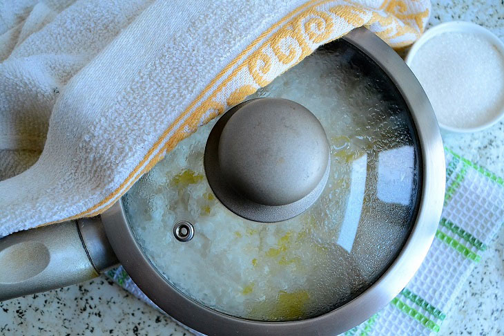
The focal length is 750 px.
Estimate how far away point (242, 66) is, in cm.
34.7
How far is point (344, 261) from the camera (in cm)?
37.3
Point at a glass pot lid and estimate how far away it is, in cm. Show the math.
Position in the image: (309, 237)
Endpoints: (172, 285), (411, 121)
Apparent span = sqrt((411 - 172)**2 + (285 - 121)**2) = 290 px
Real span ~ 14.2 cm
Distance = focal length * real span / apparent span = 750 * 14.2 / 290 = 36.7 cm
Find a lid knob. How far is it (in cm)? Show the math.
Position in the image: (267, 159)
Endpoints: (206, 171), (328, 146)
Apparent span = sqrt((328 - 206)**2 + (171 - 146)**2) = 125 px
Real span ~ 5.4 cm
Distance = focal length * real span / apparent span = 750 * 5.4 / 125 = 32.4 cm
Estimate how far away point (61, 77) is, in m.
0.388
